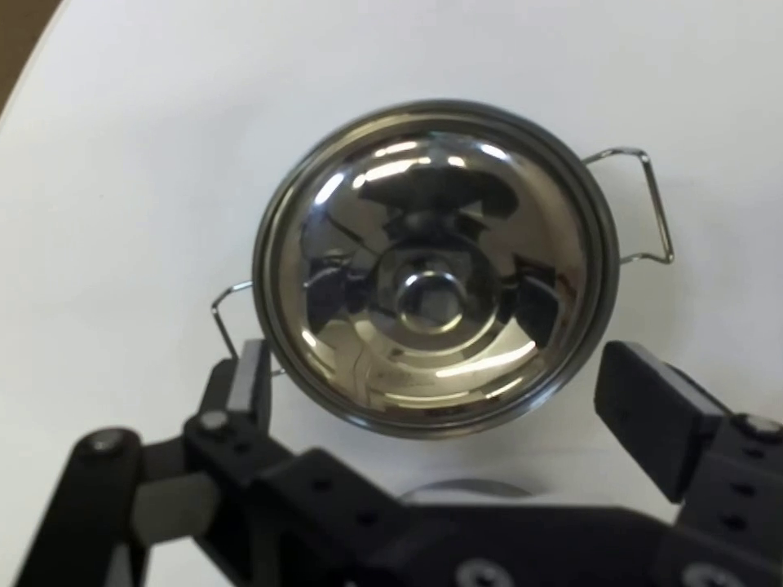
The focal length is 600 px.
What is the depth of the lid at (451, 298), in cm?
16.8
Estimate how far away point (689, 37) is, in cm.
18.2
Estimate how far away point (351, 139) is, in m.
0.156
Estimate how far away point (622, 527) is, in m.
0.093
